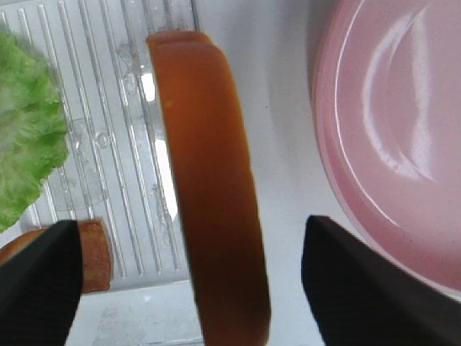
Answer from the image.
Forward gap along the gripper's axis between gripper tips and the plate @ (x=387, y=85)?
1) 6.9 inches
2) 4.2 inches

2

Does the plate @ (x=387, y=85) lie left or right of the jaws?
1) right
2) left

1

